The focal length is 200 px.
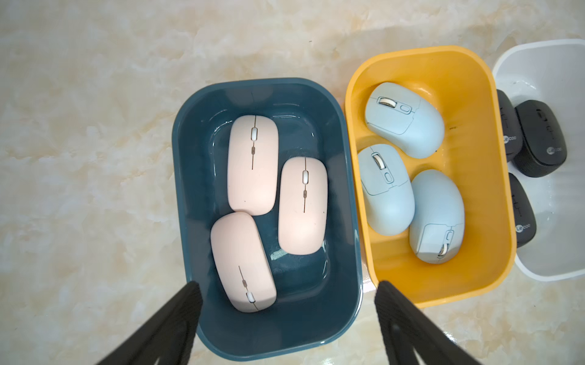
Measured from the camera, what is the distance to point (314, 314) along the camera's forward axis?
9.09 inches

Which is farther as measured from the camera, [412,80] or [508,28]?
[508,28]

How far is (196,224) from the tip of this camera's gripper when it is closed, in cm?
14.8

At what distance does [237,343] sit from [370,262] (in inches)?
5.99

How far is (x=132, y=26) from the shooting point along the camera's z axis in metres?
0.24

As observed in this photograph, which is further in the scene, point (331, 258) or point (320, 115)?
point (331, 258)

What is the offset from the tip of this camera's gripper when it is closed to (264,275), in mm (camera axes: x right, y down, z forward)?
(-30, 52, 135)

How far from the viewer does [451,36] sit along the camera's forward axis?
0.28 m

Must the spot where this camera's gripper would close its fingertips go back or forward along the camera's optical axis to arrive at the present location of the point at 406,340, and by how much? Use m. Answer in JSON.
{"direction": "back", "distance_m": 0.021}

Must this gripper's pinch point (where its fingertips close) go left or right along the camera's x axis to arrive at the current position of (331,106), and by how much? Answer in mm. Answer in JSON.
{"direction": "right", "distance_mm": 41}

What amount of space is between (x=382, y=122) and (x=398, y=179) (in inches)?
2.62

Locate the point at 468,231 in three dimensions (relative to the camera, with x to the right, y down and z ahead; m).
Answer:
(0.220, 0.061, 0.252)

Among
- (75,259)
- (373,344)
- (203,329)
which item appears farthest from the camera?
(373,344)

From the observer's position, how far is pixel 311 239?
0.24m

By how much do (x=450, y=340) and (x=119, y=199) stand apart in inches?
12.15

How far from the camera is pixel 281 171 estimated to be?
261 mm

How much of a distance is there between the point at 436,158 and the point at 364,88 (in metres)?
0.14

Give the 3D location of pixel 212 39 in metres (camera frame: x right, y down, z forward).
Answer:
(-0.096, -0.160, 0.253)

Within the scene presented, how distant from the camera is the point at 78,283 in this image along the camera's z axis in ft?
0.78

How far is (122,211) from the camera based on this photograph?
0.794 feet

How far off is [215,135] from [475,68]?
28.5cm

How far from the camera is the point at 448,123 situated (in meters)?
0.26

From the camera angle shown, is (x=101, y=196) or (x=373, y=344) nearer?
(x=101, y=196)

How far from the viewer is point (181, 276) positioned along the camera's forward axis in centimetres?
25.0

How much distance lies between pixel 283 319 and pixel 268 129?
0.20m

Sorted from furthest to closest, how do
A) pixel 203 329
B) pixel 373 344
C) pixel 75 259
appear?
pixel 373 344 > pixel 75 259 > pixel 203 329

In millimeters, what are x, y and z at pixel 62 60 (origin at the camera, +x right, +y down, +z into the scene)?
(-263, -128, 236)
